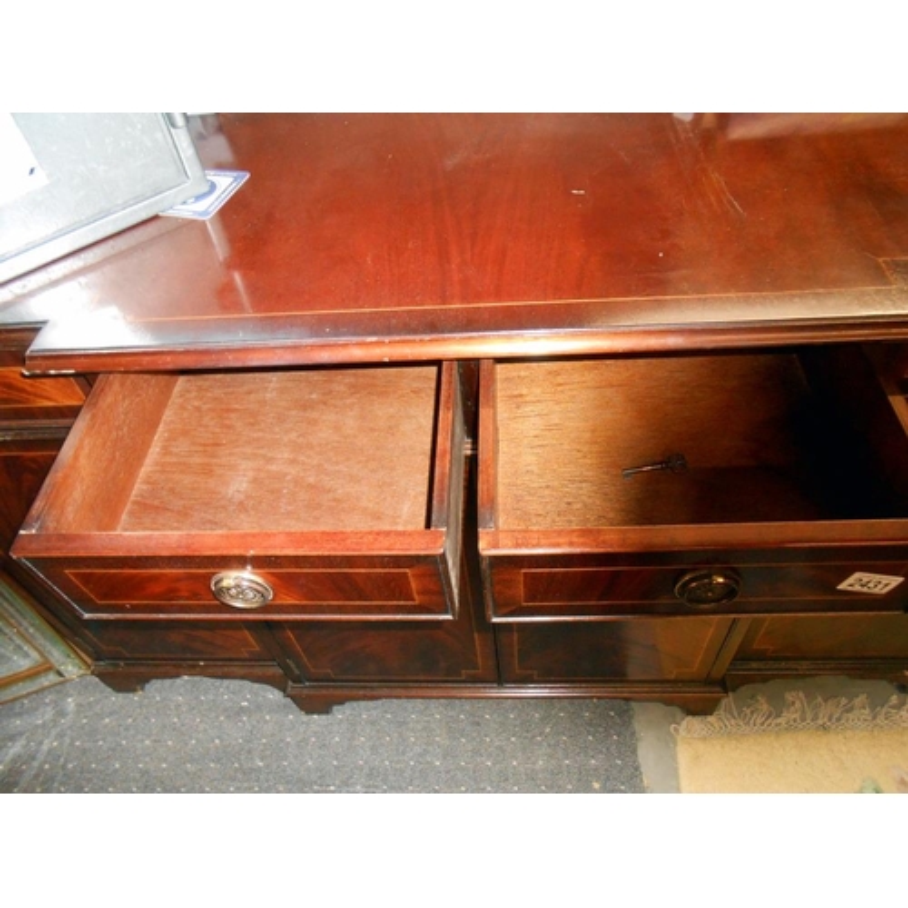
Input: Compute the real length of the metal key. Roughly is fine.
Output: 6cm
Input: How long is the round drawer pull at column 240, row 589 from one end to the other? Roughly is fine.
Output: 5cm
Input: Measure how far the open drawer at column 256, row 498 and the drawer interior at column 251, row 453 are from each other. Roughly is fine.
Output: 5cm
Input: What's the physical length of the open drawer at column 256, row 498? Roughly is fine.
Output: 37cm
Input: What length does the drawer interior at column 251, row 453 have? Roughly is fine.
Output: 34cm
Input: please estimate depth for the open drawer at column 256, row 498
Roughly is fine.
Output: 87cm
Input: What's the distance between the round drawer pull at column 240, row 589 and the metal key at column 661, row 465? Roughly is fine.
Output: 39cm
